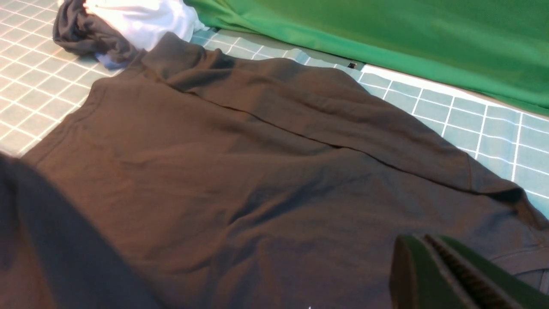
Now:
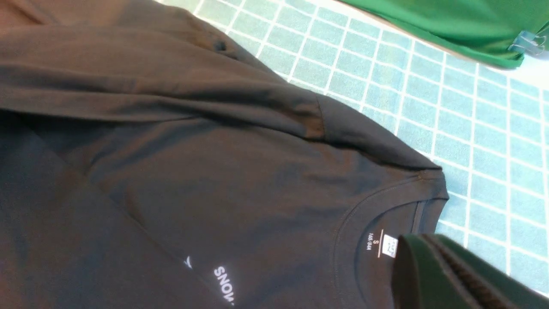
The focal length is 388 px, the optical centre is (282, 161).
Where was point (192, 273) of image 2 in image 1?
out of view
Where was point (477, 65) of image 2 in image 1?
out of view
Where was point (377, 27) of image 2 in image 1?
[482, 103]
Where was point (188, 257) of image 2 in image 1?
[311, 308]
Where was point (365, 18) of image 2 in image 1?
[468, 96]
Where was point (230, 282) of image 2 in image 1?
out of view
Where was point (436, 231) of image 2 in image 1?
out of view
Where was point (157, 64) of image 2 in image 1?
[284, 142]
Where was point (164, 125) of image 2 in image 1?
[289, 192]
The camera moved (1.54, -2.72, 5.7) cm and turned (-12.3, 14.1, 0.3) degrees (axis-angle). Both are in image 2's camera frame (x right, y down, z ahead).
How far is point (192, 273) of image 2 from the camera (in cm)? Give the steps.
In image 1: out of view, so can't triangulate
Depth by eye ≈ 35.6 cm
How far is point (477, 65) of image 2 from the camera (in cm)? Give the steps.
In image 1: out of view, so can't triangulate
Depth by eye ≈ 56.5 cm
